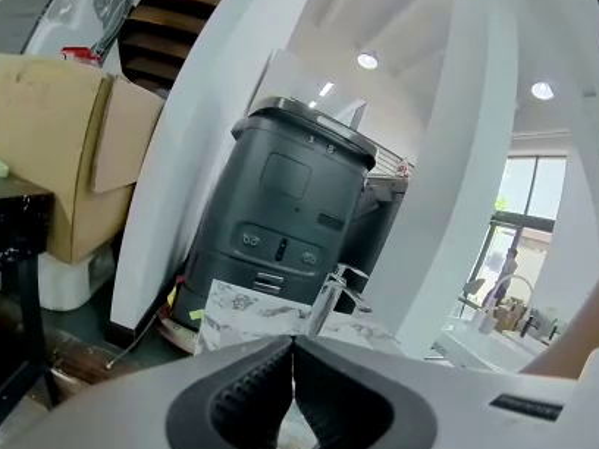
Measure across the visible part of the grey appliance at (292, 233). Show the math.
Physical size ~ 54.2 cm
Edge pixels: (208, 202), (342, 252)
Size in the image = sqrt((342 - 208)**2 + (252 - 202)**2) = 143 px
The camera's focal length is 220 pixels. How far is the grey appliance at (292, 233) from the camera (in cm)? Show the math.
Depth = focal length * physical size / size in the image = 220 * 54.2 / 143 = 83.4 cm
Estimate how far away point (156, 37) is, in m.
1.534
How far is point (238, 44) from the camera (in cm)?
66.2
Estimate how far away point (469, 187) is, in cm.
54.3
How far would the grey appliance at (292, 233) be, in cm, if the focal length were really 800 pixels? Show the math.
Depth = focal length * physical size / size in the image = 800 * 54.2 / 143 = 303.2 cm
